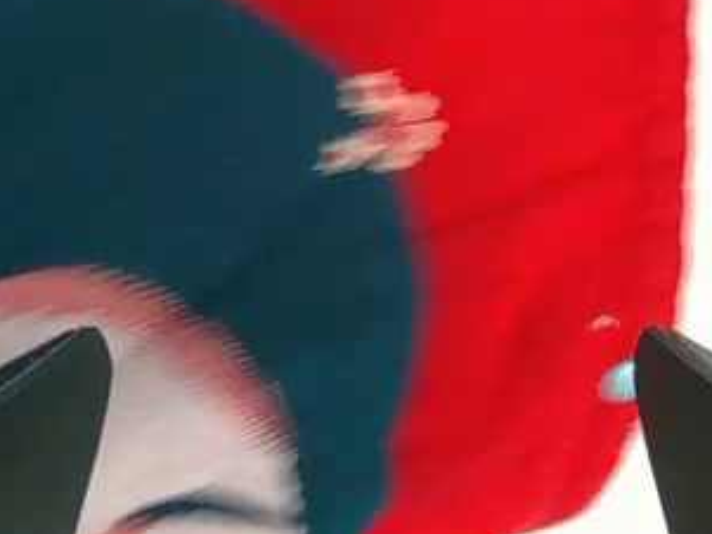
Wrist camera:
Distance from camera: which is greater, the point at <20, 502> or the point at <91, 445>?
the point at <91, 445>
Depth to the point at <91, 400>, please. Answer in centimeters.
14.1 cm
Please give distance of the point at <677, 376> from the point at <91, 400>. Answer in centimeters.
8.6 cm
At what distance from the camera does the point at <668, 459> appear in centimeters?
13.5 cm
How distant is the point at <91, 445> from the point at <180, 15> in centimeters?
10.2 cm
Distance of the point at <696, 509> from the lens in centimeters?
12.3 cm
